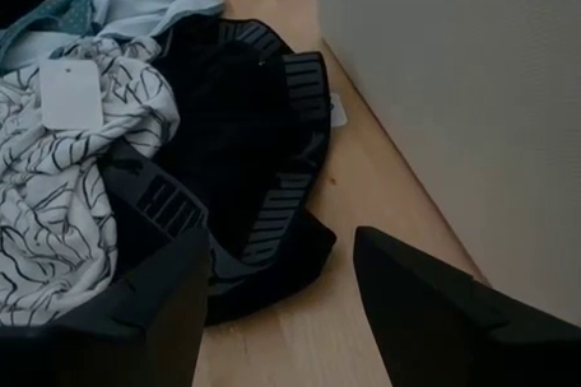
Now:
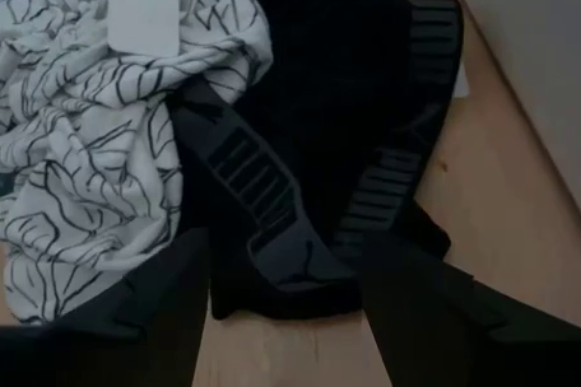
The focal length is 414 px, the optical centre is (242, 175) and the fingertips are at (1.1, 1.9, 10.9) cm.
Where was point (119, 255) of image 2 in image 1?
[68, 294]
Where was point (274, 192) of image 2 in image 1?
[192, 221]
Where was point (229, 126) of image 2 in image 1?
[150, 175]
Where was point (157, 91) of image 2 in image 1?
[87, 155]
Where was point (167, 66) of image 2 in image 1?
[93, 135]
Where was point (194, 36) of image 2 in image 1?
[114, 109]
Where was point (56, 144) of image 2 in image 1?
[8, 212]
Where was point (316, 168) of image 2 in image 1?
[224, 198]
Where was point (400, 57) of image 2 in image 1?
[281, 102]
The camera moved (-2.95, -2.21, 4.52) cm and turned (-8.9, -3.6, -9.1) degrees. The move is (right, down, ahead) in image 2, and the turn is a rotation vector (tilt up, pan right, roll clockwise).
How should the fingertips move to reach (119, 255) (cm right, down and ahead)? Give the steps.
In image 1: (68, 294)
Lens distortion: small
Corrected for the turn = (68, 294) rotated by (8.9, 3.6, 9.1) degrees = (91, 200)
Parallax in y = 200 - 255 = -55 px
Pixels from centre = 200 - 175 = 25 px
Depth = (focal length * move down - pixels from centre * move ahead) / parallax = (414 * (-2.21) - 25 * 4.52) / (-55) = (-914.94 - 113) / (-55) = -1027.94 / (-55) = 18.7 cm
Right of the camera = (x - centre x) * depth / focal length = (119 - 242) * 18.7 / 414 = -5.6 cm
Down from the camera = (y - centre y) * depth / focal length = (255 - 175) * 18.7 / 414 = 3.6 cm
Offset = (right, down, depth) - fingertips = (-5.6, 3.6, 18.7) - (1.1, 1.9, 10.9) = (-6.7, 1.7, 7.8) cm
Between the fingers? no
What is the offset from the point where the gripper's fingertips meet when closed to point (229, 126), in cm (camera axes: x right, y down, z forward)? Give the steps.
In image 1: (150, 175)
Lens distortion: small
Corrected for the turn = (150, 175) rotated by (8.9, 3.6, 9.1) degrees = (182, 98)
Parallax in x = 182 - 229 = -47 px
Pixels from centre = 182 - 242 = -60 px
Depth = (focal length * move right - pixels from centre * move ahead) / parallax = (414 * (-2.95) - (-60) * 4.52) / (-47) = (-1221.3 - (-271.2)) / (-47) = -950.1 / (-47) = 20.2 cm
Right of the camera = (x - centre x) * depth / focal length = (229 - 242) * 20.2 / 414 = -0.6 cm
Down from the camera = (y - centre y) * depth / focal length = (126 - 175) * 20.2 / 414 = -2.4 cm
Offset = (right, down, depth) - fingertips = (-0.6, -2.4, 20.2) - (1.1, 1.9, 10.9) = (-1.7, -4.3, 9.3) cm
Between the fingers? no
